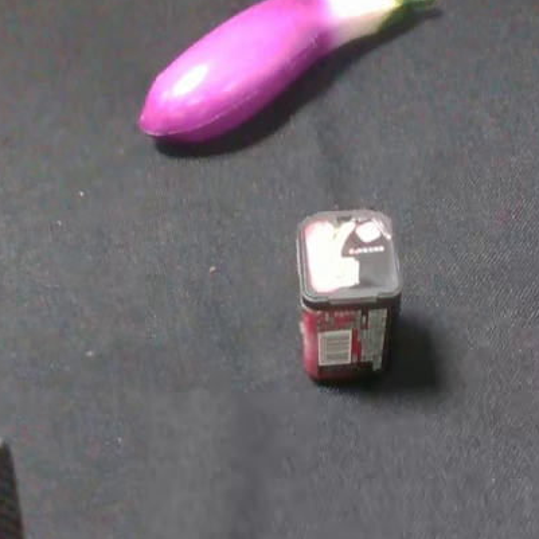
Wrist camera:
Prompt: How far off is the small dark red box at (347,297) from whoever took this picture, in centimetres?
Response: 33.5 cm

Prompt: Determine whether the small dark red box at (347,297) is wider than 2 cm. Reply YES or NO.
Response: YES

